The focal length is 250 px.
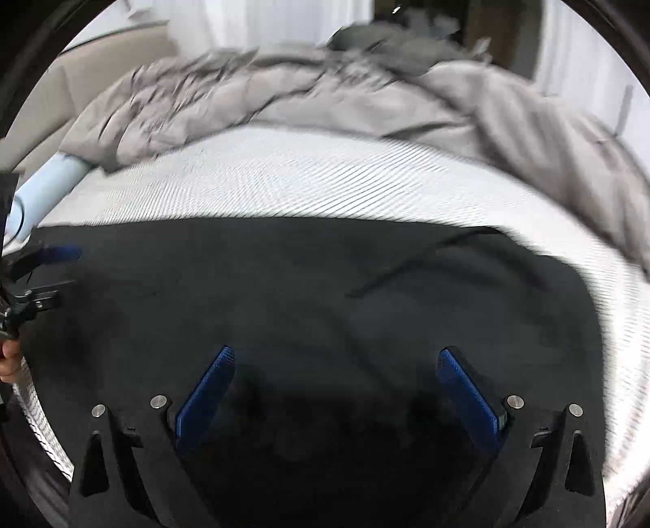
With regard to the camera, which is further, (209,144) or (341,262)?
(209,144)

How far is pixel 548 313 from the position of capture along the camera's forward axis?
0.13 metres

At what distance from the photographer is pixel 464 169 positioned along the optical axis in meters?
0.36

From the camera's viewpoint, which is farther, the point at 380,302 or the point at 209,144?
the point at 209,144

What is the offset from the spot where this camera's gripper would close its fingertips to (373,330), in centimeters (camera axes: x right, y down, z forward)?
(2.1, -0.8, 1.2)

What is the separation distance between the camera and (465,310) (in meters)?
0.14

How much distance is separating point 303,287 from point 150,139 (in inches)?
26.39

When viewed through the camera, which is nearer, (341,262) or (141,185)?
(341,262)

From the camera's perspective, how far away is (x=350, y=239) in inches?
7.68

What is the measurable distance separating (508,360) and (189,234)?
27.7cm

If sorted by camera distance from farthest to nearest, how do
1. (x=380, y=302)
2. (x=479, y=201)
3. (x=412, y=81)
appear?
(x=412, y=81), (x=479, y=201), (x=380, y=302)

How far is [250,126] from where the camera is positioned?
482mm

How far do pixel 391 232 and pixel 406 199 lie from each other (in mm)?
111

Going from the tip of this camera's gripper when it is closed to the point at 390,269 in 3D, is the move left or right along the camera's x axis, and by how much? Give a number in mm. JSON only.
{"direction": "right", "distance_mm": 38}

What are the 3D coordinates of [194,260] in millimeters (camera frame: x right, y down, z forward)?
(-116, -16, 183)

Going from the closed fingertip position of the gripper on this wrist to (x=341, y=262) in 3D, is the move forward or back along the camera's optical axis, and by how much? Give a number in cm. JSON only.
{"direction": "forward", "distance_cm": 5.1}

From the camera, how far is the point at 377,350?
0.433 ft

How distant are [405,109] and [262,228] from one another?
0.41 metres

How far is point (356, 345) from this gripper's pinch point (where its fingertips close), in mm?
12

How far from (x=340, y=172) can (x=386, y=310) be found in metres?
0.24

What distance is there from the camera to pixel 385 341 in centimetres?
13.6

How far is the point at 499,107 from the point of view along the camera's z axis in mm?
295

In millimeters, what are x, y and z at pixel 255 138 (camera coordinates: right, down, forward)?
(-158, -284, 424)

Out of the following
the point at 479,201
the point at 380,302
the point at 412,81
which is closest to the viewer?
the point at 380,302

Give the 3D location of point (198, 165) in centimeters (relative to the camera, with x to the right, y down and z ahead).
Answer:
(-24.0, -20.1, 35.7)

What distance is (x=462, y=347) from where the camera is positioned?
12.8 cm

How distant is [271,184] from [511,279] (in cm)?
28.6
